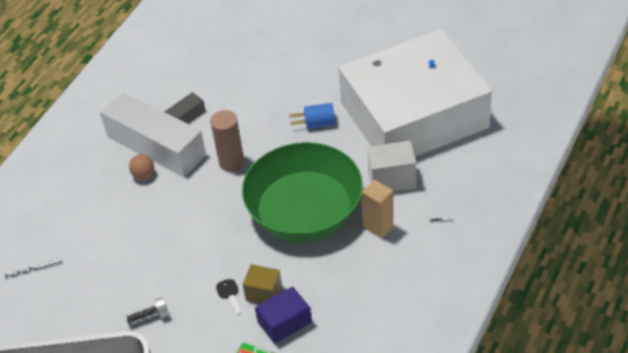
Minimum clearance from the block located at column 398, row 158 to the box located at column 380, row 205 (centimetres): 3.3
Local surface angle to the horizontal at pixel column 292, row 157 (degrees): 67
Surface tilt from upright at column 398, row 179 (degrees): 0
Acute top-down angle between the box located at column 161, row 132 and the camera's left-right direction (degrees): 36
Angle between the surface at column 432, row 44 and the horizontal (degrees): 0
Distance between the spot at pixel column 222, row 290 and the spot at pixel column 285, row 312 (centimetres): 9.4
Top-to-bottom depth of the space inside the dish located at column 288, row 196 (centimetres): 3.4
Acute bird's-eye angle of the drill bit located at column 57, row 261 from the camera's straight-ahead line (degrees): 77
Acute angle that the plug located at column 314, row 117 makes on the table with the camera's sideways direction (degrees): 7
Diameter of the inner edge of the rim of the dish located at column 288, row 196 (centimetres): 13.5
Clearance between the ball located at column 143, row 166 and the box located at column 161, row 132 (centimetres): 0.9
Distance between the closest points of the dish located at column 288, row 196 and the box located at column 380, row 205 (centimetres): 0.7
